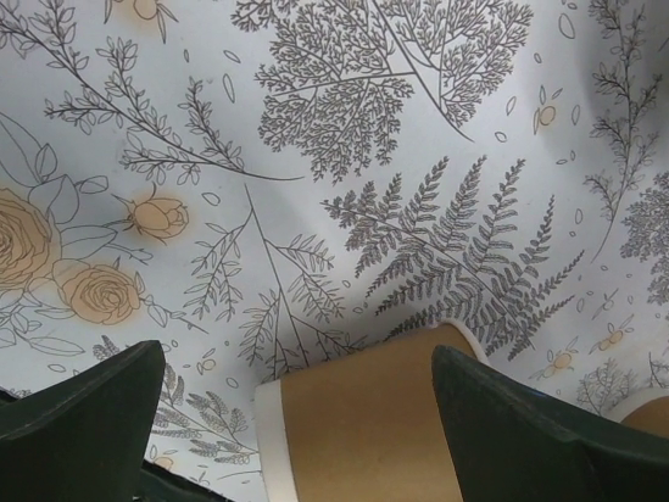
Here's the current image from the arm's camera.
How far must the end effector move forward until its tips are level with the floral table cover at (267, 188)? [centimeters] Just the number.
6.5
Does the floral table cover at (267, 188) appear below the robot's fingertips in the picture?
no
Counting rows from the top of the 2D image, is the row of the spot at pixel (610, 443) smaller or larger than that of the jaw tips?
larger
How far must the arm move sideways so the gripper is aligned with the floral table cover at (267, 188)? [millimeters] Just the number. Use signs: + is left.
11
